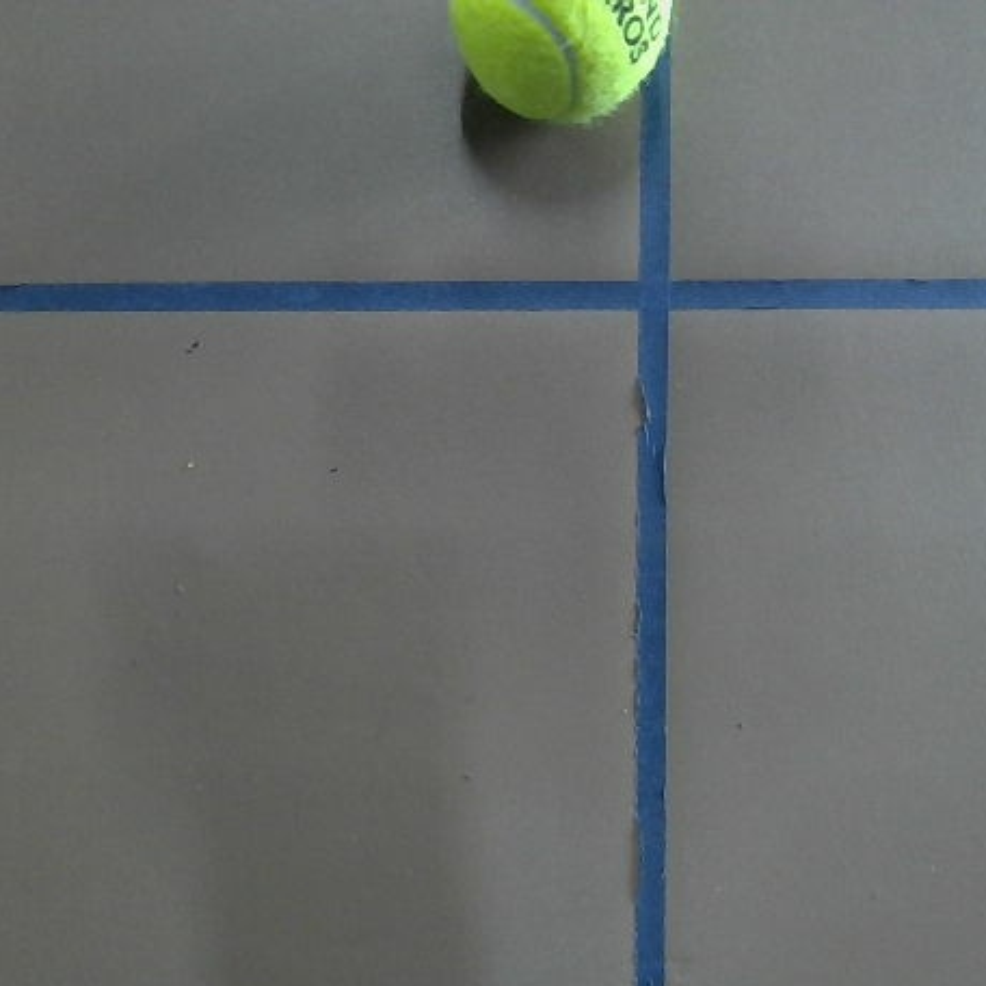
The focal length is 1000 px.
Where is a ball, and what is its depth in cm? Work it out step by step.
Pixel: (561, 55)
Edges: (463, 62), (656, 62)
Size in pixels = 656 - 463 = 193 px
Real size ~ 5.9 cm
Distance = focal length * real size / size in pixels = 1000 * 5.9 / 193 = 30.6 cm
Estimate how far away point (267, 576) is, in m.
0.35
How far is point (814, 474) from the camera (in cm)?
34.2
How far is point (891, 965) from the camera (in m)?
0.34
